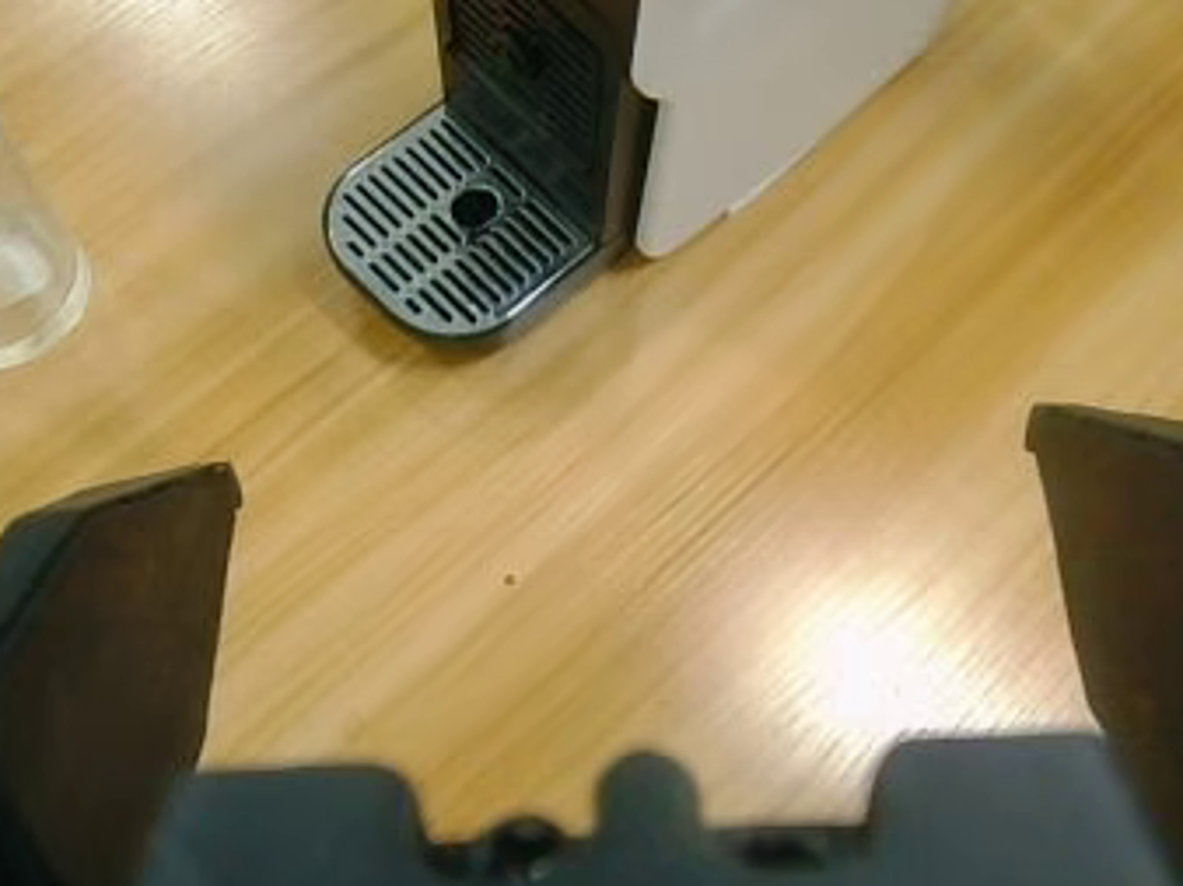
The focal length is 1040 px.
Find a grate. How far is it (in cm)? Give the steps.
Position in the image: (439, 229)
Endpoints: (364, 159), (528, 306)
Apparent size = √((528 - 364)² + (306 - 159)²) = 220 px
Physical size ≈ 8.3 cm
Distance = focal length × physical size / apparent size = 1040 × 8.3 / 220 = 39.2 cm
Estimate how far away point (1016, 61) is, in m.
0.461
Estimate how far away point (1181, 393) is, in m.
0.419
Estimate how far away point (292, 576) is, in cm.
36.2
